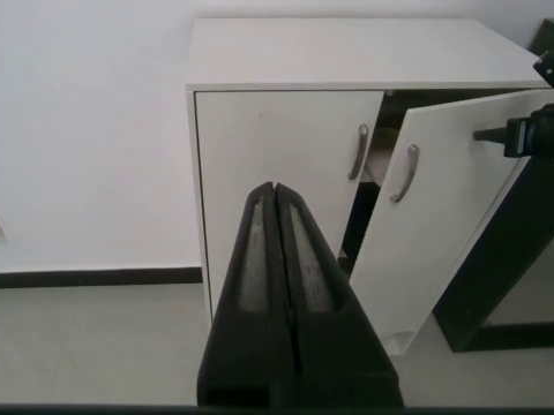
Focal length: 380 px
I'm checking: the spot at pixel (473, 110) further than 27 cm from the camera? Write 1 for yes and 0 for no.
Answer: 1
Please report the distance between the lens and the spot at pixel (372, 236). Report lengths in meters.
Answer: Estimated at 0.734 m.
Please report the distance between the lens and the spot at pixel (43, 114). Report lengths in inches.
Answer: Roughly 33.1 in.
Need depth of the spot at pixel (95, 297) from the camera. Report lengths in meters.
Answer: 1.222 m from the camera.
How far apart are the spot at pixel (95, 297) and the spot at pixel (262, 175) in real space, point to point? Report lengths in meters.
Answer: Just about 0.904 m.
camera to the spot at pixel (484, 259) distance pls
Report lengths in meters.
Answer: Its depth is about 1.068 m.
